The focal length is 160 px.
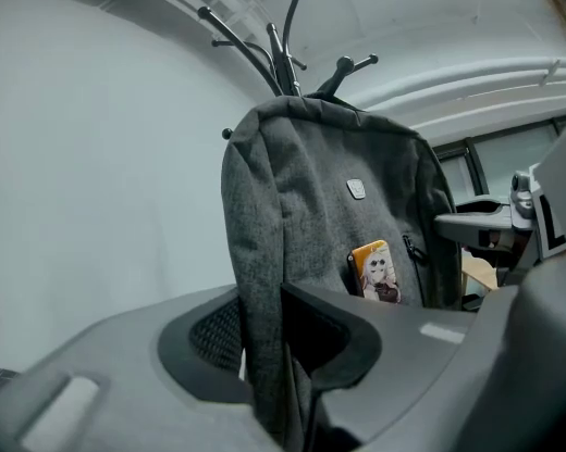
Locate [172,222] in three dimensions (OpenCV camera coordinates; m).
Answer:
(-0.512, -0.007, 0.668)

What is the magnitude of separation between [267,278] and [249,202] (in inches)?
1.99

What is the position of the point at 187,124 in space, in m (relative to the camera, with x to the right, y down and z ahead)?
(-0.557, -0.593, 0.755)

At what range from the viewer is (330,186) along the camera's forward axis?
155mm

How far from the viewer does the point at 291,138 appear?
128 mm

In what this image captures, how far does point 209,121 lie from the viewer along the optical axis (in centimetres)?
90.0

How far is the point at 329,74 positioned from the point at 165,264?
7.160 ft

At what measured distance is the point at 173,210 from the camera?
677 mm

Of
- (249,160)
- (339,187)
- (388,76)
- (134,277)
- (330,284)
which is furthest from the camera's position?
(388,76)

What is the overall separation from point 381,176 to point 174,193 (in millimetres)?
825

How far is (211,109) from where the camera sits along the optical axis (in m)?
0.919

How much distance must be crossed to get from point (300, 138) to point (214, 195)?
0.878 metres

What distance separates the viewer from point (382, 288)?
151 millimetres

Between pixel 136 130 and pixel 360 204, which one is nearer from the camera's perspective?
pixel 360 204

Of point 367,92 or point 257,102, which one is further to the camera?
point 257,102

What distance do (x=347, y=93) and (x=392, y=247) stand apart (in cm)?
174.6

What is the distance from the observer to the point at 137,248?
1.719ft

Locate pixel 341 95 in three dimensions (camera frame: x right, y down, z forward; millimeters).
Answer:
(602, -1249, 1269)

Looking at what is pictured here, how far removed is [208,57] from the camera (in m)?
0.868

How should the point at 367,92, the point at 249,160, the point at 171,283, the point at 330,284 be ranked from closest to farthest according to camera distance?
1. the point at 249,160
2. the point at 330,284
3. the point at 171,283
4. the point at 367,92

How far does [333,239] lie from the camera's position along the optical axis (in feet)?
0.491

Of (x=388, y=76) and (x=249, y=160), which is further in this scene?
(x=388, y=76)

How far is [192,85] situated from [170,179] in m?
0.741
